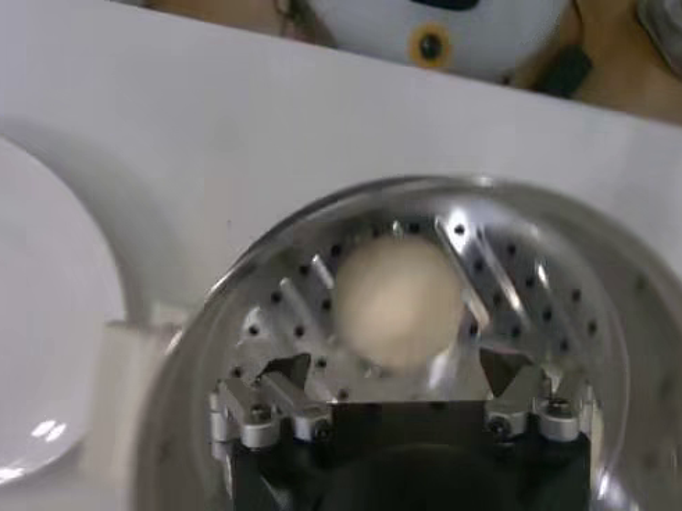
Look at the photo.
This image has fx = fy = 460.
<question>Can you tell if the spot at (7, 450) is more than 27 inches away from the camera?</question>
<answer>no</answer>
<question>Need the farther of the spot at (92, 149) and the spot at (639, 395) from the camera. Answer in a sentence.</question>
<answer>I'd go with the spot at (92, 149).</answer>
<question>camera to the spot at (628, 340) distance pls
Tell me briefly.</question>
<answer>Around 10.8 inches.</answer>
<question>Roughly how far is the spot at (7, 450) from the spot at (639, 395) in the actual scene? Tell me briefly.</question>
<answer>Roughly 20.1 inches in a straight line.</answer>
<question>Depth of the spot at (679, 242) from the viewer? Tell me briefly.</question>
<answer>Estimated at 16.7 inches.</answer>
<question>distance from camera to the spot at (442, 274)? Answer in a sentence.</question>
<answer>That's 9.4 inches.</answer>
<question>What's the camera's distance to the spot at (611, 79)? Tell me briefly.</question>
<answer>Around 48.5 inches.</answer>
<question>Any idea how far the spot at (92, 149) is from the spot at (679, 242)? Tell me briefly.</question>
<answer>Looks like 21.8 inches.</answer>
